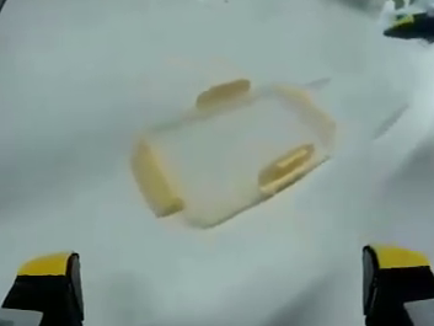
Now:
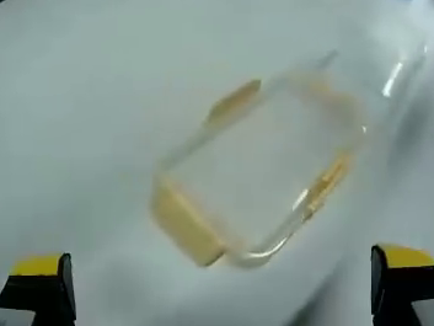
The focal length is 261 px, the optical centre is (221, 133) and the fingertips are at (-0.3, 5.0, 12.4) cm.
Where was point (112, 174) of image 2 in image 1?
[107, 130]
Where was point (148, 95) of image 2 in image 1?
[155, 78]
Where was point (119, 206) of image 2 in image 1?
[105, 155]
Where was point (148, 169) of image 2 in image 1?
[136, 131]
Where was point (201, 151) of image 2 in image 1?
[186, 129]
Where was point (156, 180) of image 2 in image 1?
[140, 140]
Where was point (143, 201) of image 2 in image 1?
[125, 154]
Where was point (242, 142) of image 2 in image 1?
[222, 128]
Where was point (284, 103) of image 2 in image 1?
[270, 108]
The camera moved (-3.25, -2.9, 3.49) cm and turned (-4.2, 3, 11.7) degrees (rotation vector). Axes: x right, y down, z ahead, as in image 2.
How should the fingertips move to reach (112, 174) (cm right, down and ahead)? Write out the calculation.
Match in image 1: (107, 130)
Lens distortion: small
With the camera's turn undone = (107, 130) rotated by (4.2, -3, -11.7) degrees = (90, 136)
Parallax in y = 136 - 174 = -38 px
Pixels from centre = 136 - 133 = 3 px
Depth = (focal length * move down - pixels from centre * move ahead) / parallax = (261 * (-2.9) - 3 * 3.49) / (-38) = (-756.9 - 10.47) / (-38) = -767.37 / (-38) = 20.2 cm
Right of the camera ≈ -9.1 cm
Down from the camera ≈ 3.4 cm
Offset = (right, down, depth) - fingertips = (-9.1, 3.4, 20.2) - (-0.3, 5.0, 12.4) = (-8.8, -1.6, 7.8) cm
Between the fingers? no
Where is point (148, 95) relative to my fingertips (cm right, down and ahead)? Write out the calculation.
Match in image 1: (155, 78)
Lens distortion: small
With the camera's turn undone = (155, 78) rotated by (4.2, -3, -11.7) degrees = (127, 73)
Parallax in y = 73 - 95 = -22 px
Pixels from centre = 73 - 133 = -60 px
Depth = (focal length * move down - pixels from centre * move ahead) / parallax = (261 * (-2.9) - (-60) * 3.49) / (-22) = (-756.9 - (-209.4)) / (-22) = -547.5 / (-22) = 24.9 cm
Right of the camera ≈ -7.3 cm
Down from the camera ≈ -3.8 cm
Offset = (right, down, depth) - fingertips = (-7.3, -3.8, 24.9) - (-0.3, 5.0, 12.4) = (-7.0, -8.8, 12.5) cm
Between the fingers? no
